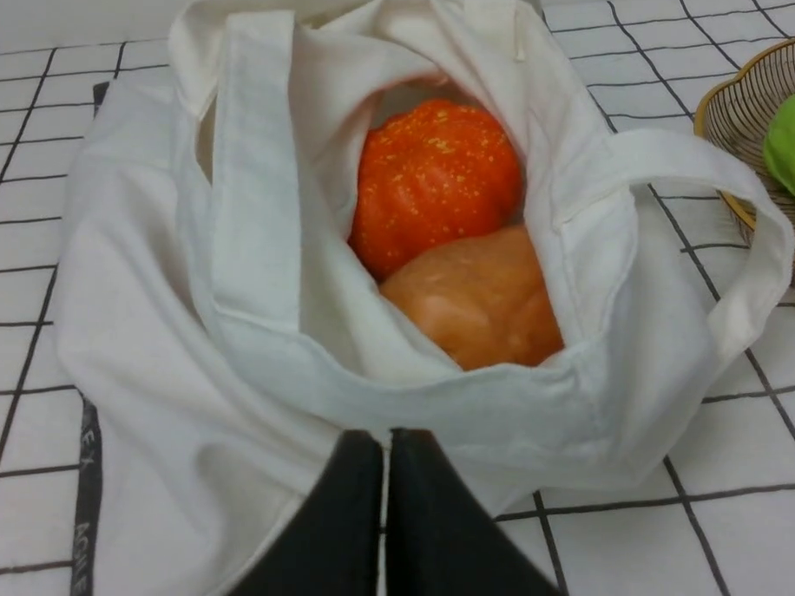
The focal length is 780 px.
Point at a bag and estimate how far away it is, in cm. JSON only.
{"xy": [239, 351], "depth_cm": 21.5}
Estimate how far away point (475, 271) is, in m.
0.252
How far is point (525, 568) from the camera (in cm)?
7.8
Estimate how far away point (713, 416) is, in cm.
28.7
